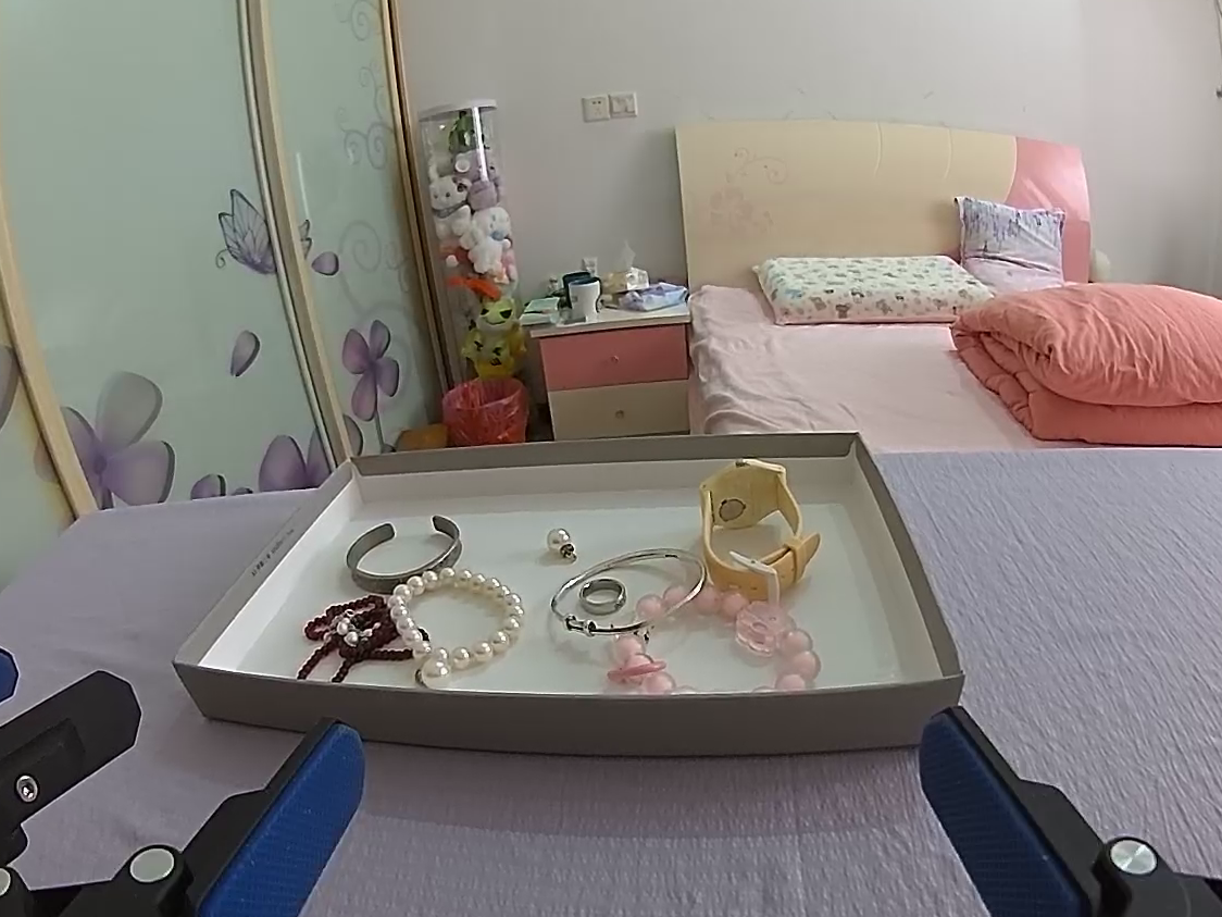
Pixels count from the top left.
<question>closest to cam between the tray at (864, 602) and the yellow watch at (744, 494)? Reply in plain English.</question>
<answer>Comparing the tray at (864, 602) with the yellow watch at (744, 494), the nearer to the camera is the tray.</answer>
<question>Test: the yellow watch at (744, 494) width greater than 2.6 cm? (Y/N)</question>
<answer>Y</answer>
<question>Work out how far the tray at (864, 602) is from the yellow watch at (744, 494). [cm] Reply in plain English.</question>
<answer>A straight line from the tray at (864, 602) to the yellow watch at (744, 494) would be 8.7 cm long.</answer>
